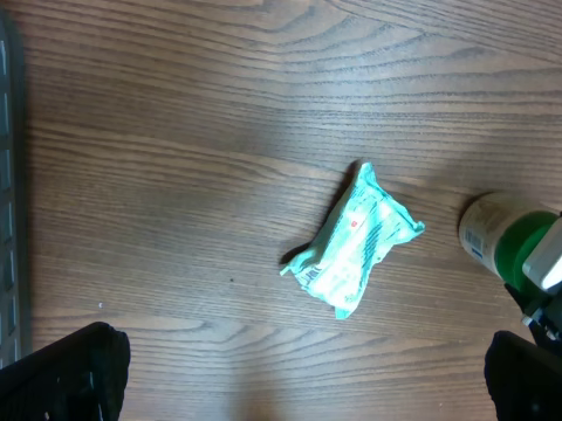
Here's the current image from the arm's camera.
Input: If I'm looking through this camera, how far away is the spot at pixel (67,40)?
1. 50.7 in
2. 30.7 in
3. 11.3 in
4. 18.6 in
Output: 3
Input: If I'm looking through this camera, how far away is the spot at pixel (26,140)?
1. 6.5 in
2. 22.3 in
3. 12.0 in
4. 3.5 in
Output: 3
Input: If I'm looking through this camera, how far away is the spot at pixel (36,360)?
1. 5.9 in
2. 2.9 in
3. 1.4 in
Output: 2
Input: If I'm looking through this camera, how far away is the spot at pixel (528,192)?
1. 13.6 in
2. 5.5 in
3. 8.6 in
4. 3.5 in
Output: 1
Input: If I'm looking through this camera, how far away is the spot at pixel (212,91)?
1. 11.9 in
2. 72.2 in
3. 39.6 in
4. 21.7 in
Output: 1
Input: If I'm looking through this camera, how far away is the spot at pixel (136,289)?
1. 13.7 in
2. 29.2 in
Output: 1
